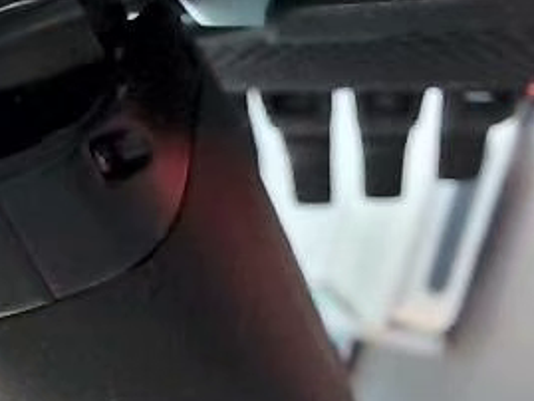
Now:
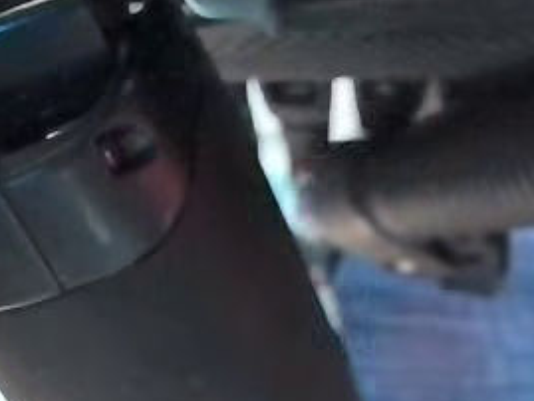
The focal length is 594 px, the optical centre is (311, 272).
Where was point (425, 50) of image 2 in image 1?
on the gripper
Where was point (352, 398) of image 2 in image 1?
on the gripper
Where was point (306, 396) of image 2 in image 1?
on the gripper
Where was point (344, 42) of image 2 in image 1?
on the gripper
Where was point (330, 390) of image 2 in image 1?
on the gripper
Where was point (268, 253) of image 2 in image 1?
on the gripper
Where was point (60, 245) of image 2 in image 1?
on the gripper
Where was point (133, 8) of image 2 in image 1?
on the gripper
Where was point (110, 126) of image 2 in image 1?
on the gripper
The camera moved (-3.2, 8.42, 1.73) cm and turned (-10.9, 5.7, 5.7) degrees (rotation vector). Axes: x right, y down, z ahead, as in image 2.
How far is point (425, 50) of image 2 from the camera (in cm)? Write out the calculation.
In image 1: it moves with the camera, so can't triangulate
Depth by eye: about 7.1 cm
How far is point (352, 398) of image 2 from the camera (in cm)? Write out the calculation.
In image 1: it moves with the camera, so can't triangulate
Depth by eye: about 7.9 cm
